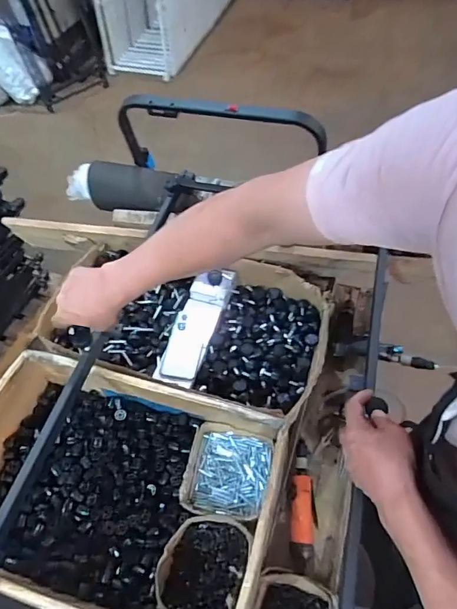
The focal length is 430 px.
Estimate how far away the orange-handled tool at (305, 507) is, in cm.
80.9
